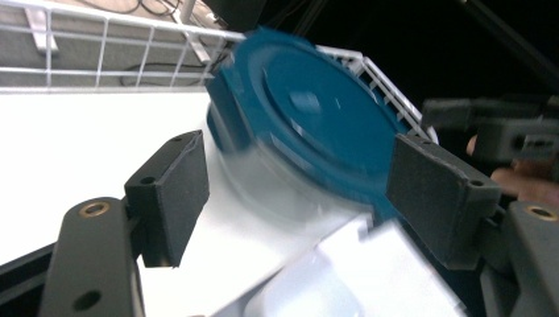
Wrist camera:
Relative to the camera, the round box @ [310, 126] sits at a depth of 15.8cm.
Seen from the camera, the surface at [437, 245] lies at a depth of 8.5cm.
The distance between the camera and the surface at [390, 33] comes out to 121.0cm.
Given the surface at [454, 198] and the surface at [317, 259], the farther one from the lens is the surface at [317, 259].
Between the surface at [162, 178] and the surface at [218, 99], the one that lies farther from the camera is the surface at [218, 99].
Judging by eye, the surface at [404, 242] is 60.0cm from the camera.
